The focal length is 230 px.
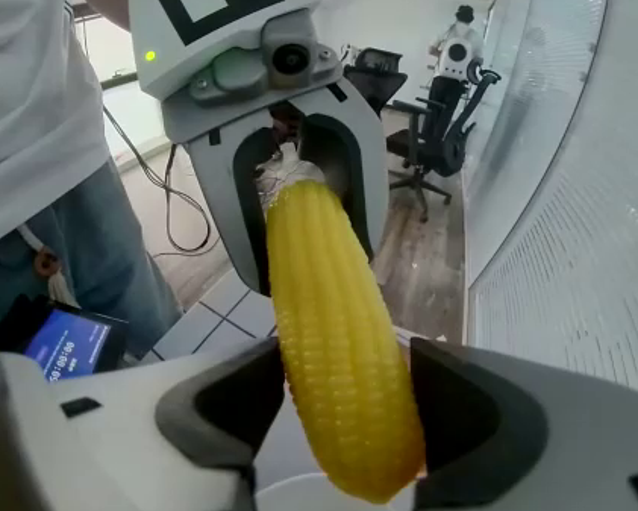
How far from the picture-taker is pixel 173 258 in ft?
4.49

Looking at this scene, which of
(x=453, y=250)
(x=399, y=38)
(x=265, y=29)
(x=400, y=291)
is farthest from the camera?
(x=399, y=38)

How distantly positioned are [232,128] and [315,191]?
0.06m

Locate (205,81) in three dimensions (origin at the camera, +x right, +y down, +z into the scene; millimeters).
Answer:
(-60, -85, 91)

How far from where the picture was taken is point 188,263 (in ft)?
4.42

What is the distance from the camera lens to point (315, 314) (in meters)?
0.09

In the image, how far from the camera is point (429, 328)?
3.207ft

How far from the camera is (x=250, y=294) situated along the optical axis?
24.8 cm

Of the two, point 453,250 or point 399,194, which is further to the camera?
point 399,194

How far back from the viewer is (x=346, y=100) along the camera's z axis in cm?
11.4

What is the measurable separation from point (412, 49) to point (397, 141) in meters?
2.82

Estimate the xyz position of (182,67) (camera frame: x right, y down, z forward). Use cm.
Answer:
(-6.5, -8.3, 7.7)

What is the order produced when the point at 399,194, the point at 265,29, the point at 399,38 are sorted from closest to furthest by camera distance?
the point at 265,29
the point at 399,194
the point at 399,38

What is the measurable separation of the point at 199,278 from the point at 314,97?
137.5 centimetres

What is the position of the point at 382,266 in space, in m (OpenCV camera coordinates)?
(0.347, 0.062, 1.221)

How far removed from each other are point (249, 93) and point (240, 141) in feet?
0.09

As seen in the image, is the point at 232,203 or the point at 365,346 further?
the point at 232,203

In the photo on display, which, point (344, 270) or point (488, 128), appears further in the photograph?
point (488, 128)

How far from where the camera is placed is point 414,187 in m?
1.55

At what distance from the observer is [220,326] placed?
21.9 cm

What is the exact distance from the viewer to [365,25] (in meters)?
2.59

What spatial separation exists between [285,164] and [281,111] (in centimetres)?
202.5

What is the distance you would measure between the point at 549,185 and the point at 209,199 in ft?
3.06
